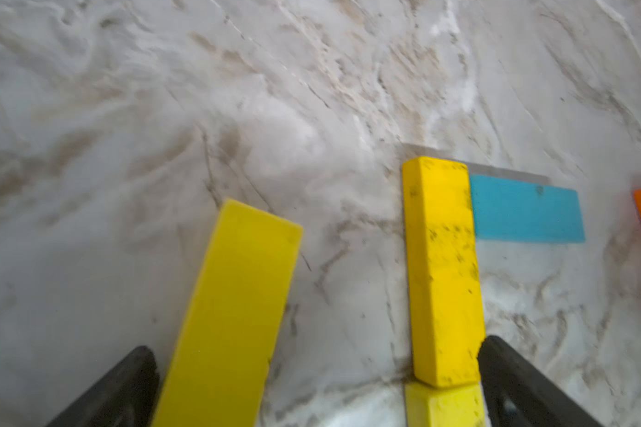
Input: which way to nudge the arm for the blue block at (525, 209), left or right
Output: Right.
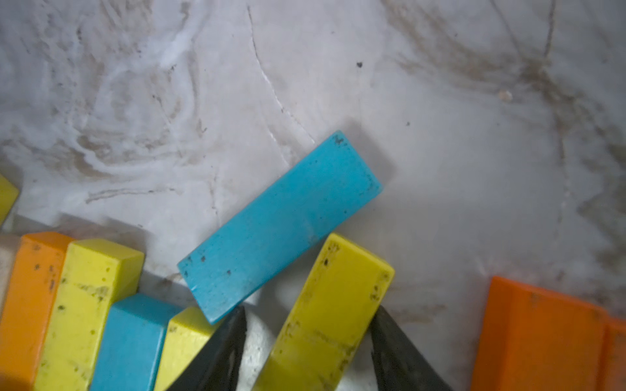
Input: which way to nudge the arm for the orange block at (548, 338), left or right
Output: Right.
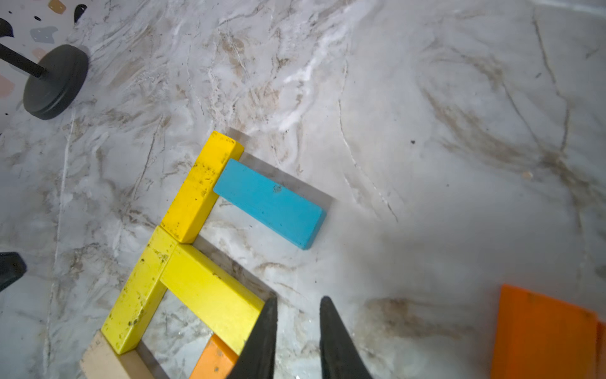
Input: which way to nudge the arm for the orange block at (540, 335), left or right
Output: Right.
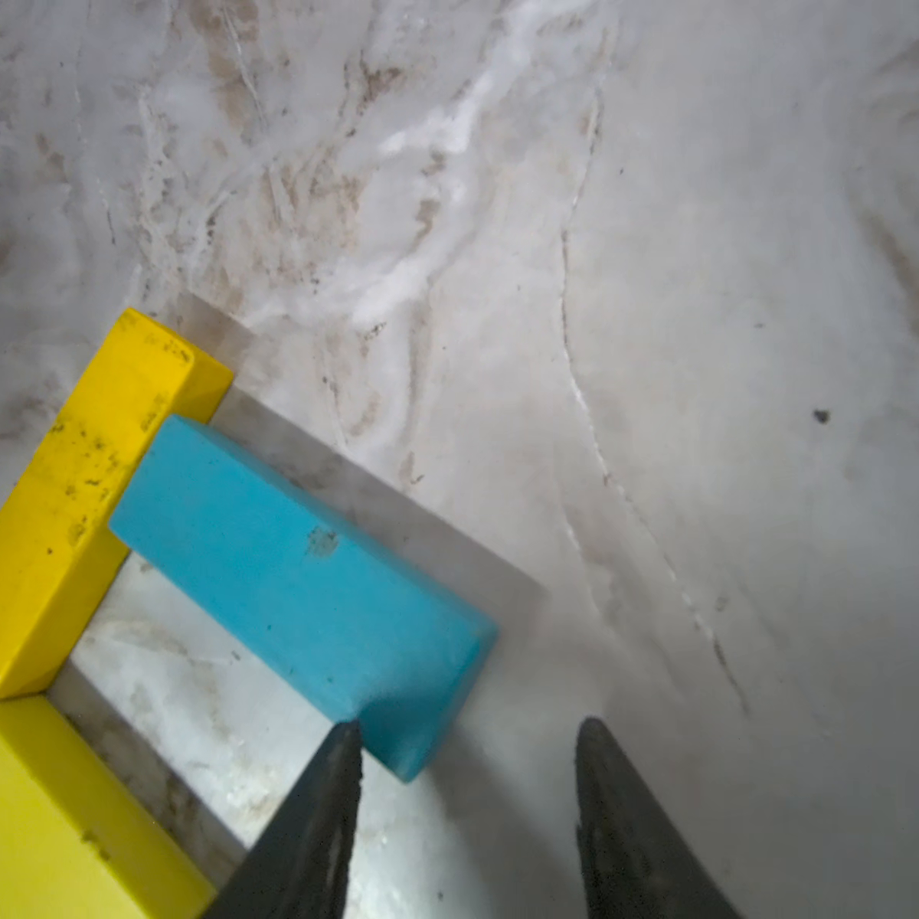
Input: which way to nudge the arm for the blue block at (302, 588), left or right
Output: Left.
